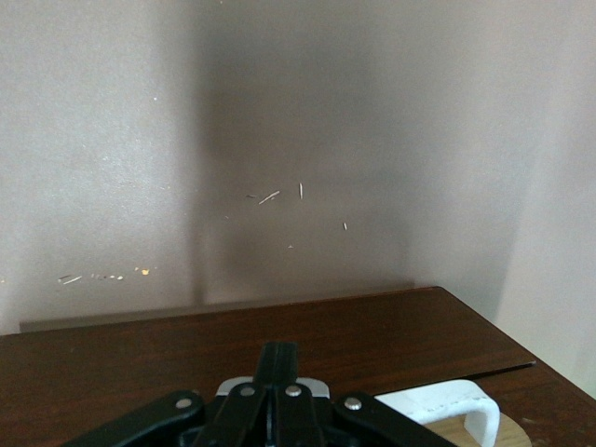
### What's the depth of the handle near (438,408) in this frame? In cm, please. Leave out the unit.
14.9

### Determine whether the spot at (186,385) is positioned at a distance of less than 10 cm from the camera. Answer yes or no.
No.

### Give me the depth of the spot at (126,405). In cm, please. Leave out the unit.
17.9

### i need the depth for the spot at (467,302)
In cm, please. Leave out the unit.
35.2

### how far is it the spot at (387,353) to the handle near (438,408)
In cm, please. Leave out the unit.
8.2

### Estimate how far from the lens the spot at (108,155) is. In cm, please. Leave out the unit.
22.3

### So how far is the spot at (108,155) from the spot at (186,385)? In cm, please. Leave out the unit.
14.5

